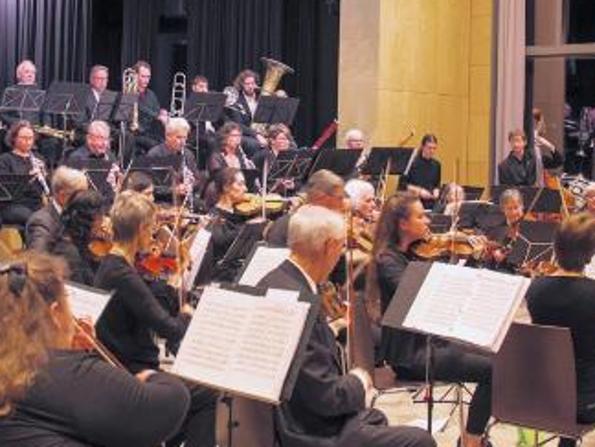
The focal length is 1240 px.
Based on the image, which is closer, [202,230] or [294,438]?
[294,438]

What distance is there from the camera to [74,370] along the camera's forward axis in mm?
2845

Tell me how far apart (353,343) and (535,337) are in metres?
0.67

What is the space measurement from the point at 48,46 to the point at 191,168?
5810mm

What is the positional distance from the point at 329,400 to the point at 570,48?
10612 millimetres

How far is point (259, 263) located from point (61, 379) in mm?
2276

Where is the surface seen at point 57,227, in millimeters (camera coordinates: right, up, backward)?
(-1193, -18, -6109)

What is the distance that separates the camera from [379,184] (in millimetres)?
11203

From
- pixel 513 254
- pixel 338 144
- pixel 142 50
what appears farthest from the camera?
pixel 142 50

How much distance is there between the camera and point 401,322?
4.48 meters

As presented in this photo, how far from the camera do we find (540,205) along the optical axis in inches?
379

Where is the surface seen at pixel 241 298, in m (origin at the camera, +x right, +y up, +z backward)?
(-0.16, -0.21, -3.46)

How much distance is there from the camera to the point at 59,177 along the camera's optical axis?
6.58m

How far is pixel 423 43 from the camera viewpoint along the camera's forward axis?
536 inches

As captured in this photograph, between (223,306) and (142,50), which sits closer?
(223,306)

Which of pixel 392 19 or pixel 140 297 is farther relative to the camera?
pixel 392 19

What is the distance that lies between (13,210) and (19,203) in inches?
7.2

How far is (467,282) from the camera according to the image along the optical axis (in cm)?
446

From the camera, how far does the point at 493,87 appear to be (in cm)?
1402

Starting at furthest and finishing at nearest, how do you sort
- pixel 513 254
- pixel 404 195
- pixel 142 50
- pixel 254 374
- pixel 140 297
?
pixel 142 50 > pixel 513 254 > pixel 404 195 > pixel 140 297 > pixel 254 374

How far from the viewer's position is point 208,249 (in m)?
6.03

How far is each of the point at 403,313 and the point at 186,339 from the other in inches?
48.8

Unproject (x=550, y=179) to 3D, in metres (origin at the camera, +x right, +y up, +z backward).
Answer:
(2.24, 0.39, -11.14)
